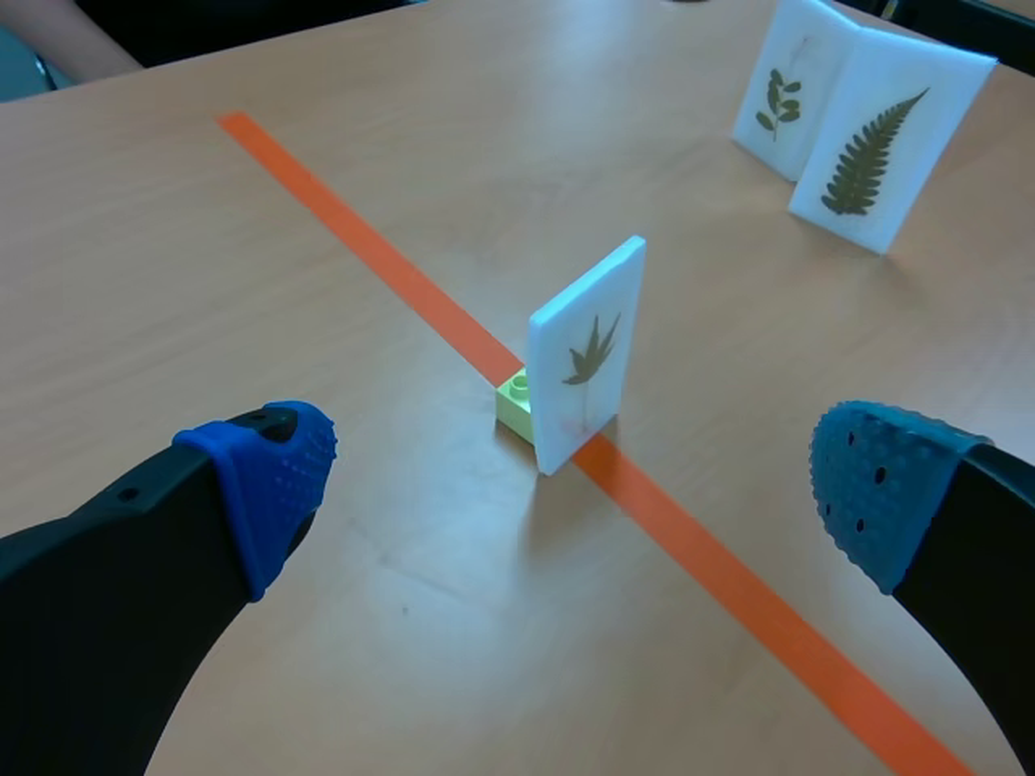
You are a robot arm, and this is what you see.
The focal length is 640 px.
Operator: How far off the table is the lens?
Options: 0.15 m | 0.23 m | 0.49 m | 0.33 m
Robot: 0.23 m
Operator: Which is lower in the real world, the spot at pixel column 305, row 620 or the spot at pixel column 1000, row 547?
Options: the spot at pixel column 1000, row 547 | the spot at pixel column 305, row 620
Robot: the spot at pixel column 305, row 620
